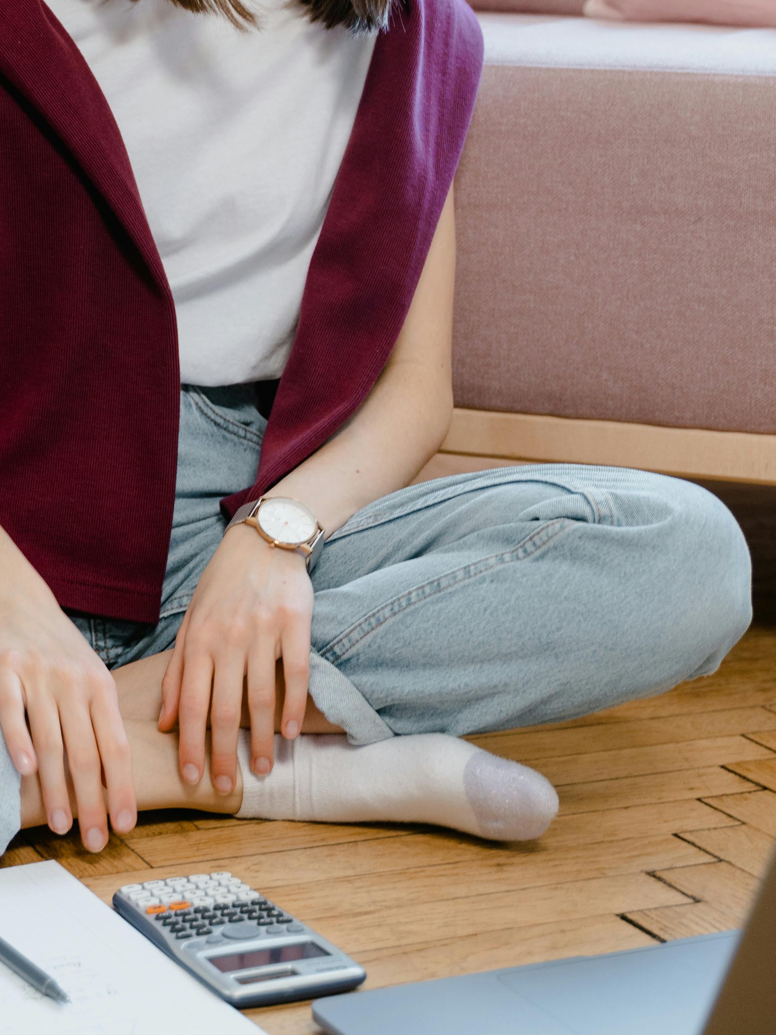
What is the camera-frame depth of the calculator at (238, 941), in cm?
101.7
